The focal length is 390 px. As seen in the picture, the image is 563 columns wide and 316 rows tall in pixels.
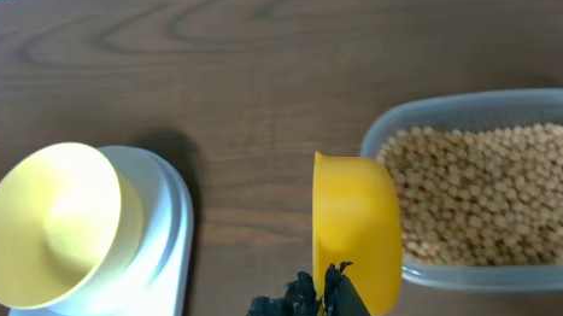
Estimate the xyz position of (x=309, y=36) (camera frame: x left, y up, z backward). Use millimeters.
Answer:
(-29, 121, -395)

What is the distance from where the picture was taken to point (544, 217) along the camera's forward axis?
0.23m

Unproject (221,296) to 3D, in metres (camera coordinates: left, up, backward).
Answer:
(0.048, -0.111, -0.314)

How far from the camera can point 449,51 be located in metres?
0.35

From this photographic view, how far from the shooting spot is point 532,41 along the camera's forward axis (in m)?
0.33

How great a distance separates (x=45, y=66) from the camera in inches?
19.02

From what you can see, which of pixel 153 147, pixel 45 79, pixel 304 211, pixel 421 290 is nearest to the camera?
pixel 421 290

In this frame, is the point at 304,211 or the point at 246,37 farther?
the point at 246,37

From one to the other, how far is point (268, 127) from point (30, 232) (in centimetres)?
21.3

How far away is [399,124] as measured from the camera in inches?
10.22

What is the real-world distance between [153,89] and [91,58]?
0.347ft

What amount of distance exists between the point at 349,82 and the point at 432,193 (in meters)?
0.15

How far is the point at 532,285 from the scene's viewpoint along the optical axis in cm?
19.9

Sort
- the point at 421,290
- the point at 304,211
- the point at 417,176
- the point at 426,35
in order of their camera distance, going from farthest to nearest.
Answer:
1. the point at 426,35
2. the point at 304,211
3. the point at 421,290
4. the point at 417,176

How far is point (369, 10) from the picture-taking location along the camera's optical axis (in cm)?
38.8

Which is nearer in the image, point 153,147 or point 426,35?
point 426,35

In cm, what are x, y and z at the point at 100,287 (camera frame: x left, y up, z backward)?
(12.9, -9.3, -28.5)

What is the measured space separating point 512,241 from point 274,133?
8.38 inches

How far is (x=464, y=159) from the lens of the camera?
25.3 centimetres

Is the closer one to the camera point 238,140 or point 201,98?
point 238,140

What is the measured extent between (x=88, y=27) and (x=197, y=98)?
198mm

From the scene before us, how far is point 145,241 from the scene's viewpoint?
1.012 ft

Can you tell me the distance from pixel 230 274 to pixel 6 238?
17.3 centimetres
